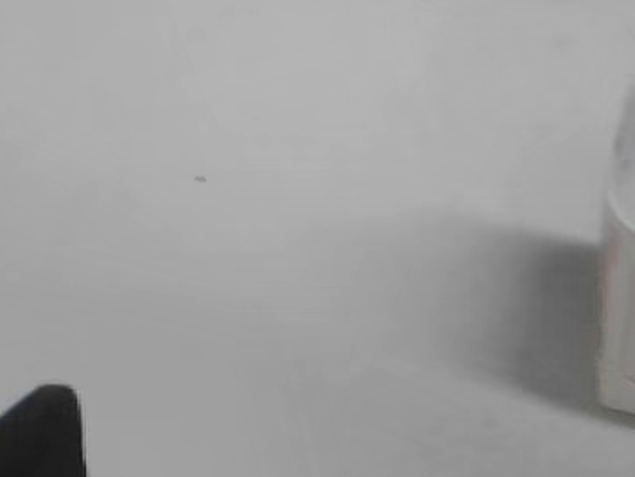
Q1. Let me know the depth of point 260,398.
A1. roughly 29 cm

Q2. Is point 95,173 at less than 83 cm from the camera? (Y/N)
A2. Y

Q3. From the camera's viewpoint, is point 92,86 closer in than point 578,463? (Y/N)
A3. N

